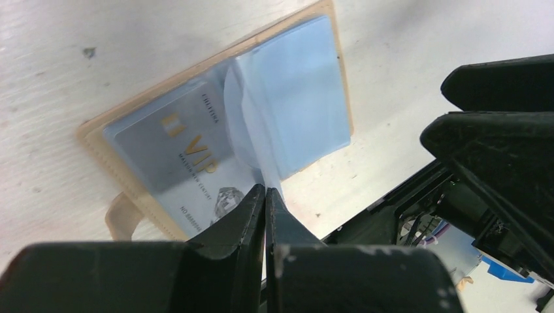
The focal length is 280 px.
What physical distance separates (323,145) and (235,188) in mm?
77

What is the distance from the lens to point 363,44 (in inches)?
7.99

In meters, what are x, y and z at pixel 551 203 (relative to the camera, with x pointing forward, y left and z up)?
(0.083, -0.082, -0.013)

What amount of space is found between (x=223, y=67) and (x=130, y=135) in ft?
0.20

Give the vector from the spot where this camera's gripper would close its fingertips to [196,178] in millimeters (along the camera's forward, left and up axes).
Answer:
(21, 42, 6)

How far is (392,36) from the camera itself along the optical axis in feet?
0.71

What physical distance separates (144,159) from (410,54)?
221 millimetres

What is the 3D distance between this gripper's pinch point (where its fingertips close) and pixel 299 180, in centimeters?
8.5

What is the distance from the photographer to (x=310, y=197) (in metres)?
0.25

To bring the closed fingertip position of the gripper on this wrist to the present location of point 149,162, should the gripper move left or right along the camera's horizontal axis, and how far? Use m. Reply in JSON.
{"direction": "left", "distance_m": 0.063}

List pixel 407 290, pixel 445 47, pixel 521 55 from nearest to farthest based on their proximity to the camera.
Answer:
1. pixel 407 290
2. pixel 445 47
3. pixel 521 55

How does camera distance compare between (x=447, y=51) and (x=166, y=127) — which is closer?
(x=166, y=127)

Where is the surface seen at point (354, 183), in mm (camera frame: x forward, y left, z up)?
(276, -77, -23)

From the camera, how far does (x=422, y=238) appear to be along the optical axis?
1.403ft

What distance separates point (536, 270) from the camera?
0.29 m

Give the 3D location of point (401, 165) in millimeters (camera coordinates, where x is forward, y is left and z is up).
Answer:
(311, -139, -6)

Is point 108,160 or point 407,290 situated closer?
point 407,290

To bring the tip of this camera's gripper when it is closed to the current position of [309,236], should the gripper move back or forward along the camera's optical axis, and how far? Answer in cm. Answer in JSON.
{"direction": "back", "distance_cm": 6.8}

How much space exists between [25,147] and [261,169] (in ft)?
0.40

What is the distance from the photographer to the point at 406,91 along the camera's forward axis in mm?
256

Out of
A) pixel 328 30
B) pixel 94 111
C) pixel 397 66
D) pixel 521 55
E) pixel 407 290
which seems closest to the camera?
pixel 407 290

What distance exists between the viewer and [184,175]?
0.17 m

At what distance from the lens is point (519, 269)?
0.992 feet

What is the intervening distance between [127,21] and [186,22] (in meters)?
0.03

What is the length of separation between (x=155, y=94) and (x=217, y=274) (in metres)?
0.12

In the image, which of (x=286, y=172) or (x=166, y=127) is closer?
(x=166, y=127)

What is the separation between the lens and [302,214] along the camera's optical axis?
25.4 cm
